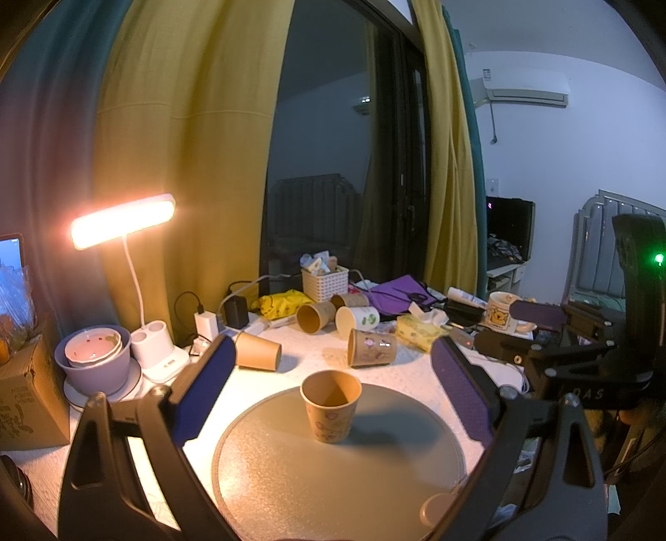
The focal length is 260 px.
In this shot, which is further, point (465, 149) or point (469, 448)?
point (465, 149)

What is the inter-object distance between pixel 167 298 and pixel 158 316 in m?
0.043

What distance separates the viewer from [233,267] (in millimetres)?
540

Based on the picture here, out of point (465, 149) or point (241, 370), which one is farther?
point (465, 149)

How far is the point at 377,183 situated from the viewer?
121.3 centimetres

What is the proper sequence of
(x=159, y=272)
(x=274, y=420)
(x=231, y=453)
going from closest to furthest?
(x=231, y=453) → (x=274, y=420) → (x=159, y=272)

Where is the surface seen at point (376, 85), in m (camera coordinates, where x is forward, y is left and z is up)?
(1.025, -0.224, 0.929)

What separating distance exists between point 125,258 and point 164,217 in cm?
14.8

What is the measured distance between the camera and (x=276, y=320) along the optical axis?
612mm

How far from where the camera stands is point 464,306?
0.632m

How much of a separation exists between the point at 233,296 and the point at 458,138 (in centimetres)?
131.0

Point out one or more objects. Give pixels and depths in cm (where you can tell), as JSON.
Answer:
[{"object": "round grey mat", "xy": [291, 479], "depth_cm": 22.8}, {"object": "paper cup", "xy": [331, 406]}]

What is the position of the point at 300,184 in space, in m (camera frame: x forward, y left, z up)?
(0.853, 0.108, 0.300)

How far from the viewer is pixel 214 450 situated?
251 millimetres

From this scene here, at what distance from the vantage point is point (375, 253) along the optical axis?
135.1cm

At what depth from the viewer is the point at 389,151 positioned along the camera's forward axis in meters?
1.172

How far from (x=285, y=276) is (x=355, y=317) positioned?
0.824 feet

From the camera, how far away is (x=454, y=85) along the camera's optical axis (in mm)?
1050
